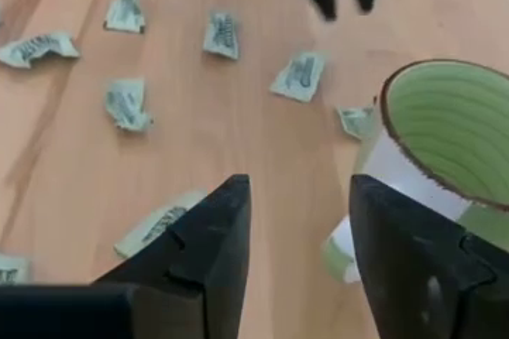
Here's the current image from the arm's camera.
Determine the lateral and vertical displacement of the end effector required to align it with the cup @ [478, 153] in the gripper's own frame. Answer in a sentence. Shift 10.3cm to the right and 4.3cm down.
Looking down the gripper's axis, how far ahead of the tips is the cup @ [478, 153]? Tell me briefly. 11.4cm along the approach axis.
